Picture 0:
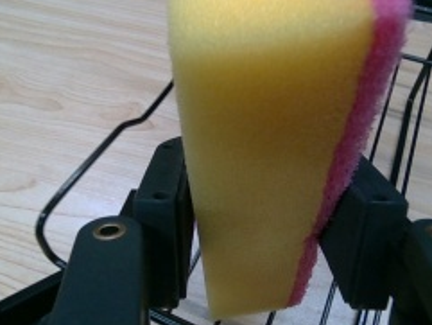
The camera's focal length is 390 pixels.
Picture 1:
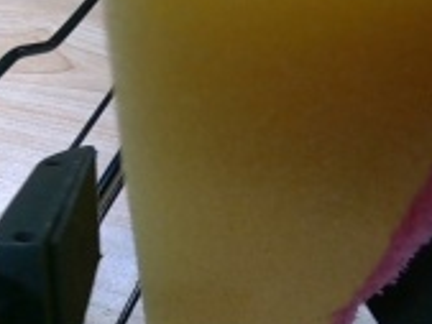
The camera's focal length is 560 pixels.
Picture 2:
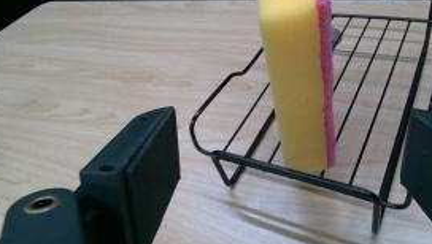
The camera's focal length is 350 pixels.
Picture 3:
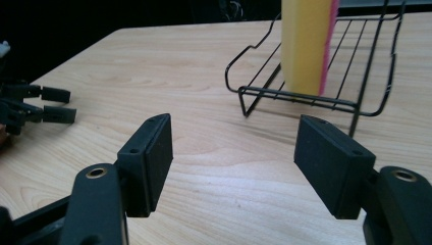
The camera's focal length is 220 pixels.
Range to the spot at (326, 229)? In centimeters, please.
15.6 centimeters
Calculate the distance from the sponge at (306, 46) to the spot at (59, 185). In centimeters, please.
29.0 centimeters
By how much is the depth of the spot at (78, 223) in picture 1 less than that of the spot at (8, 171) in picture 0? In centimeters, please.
14.6 centimeters
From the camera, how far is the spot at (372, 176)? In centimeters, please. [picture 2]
22.7 centimeters
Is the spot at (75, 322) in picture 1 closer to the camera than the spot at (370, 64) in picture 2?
yep
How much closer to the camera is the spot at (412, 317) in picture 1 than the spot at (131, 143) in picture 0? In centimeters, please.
15.6 centimeters
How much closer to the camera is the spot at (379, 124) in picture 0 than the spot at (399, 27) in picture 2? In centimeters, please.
9.2 centimeters
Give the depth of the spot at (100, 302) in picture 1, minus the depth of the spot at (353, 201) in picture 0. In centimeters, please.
8.6 centimeters
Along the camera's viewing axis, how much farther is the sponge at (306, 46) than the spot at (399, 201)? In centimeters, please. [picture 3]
11.8 centimeters
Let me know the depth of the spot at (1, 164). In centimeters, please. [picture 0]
23.5 centimeters
